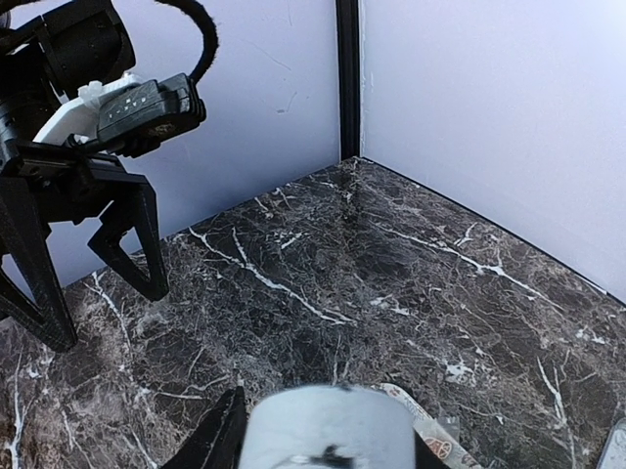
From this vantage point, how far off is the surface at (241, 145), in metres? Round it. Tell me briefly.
0.54 m or so.
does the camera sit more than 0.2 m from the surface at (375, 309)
Yes
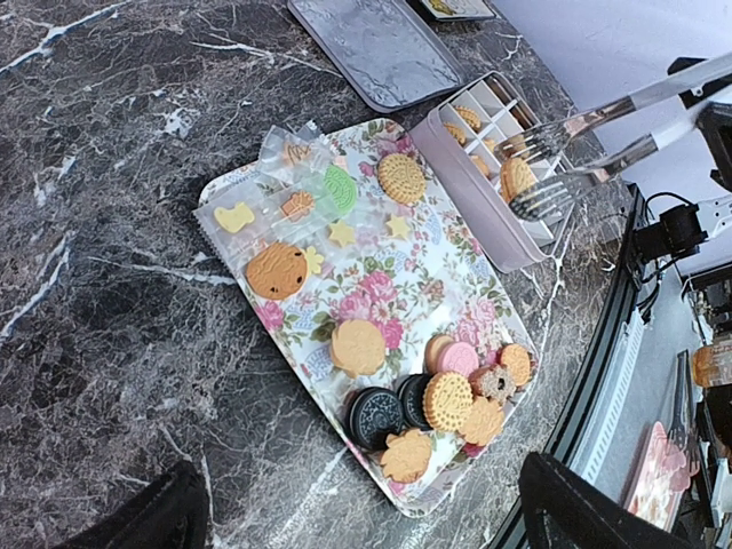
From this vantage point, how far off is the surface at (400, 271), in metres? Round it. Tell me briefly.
0.32 m or so.
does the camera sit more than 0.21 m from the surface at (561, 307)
Yes
